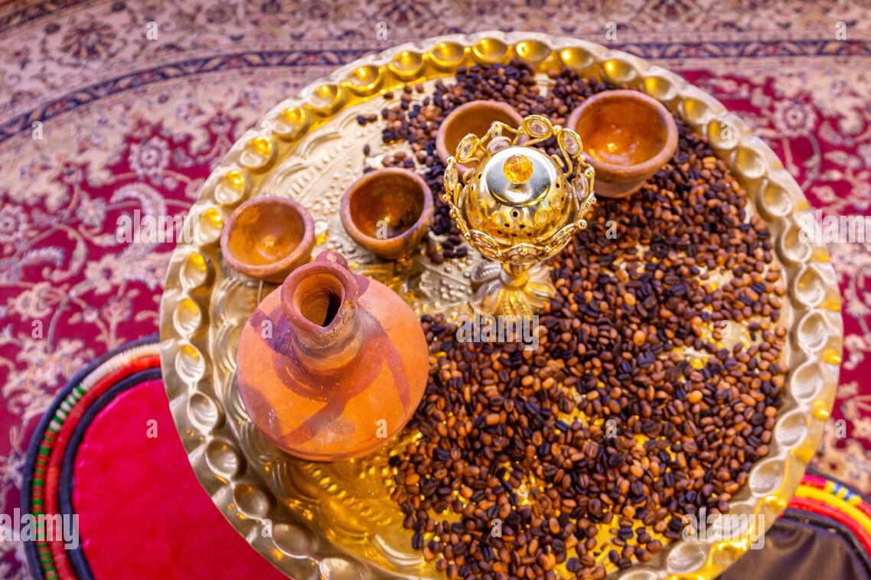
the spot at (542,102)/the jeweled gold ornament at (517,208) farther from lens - the spot at (542,102)
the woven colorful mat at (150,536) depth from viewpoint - 0.799 m
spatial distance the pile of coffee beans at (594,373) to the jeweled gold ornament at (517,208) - 0.158 m
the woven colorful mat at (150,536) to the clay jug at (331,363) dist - 0.311 m
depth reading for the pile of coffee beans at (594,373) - 0.721 m
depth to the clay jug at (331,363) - 0.603 m
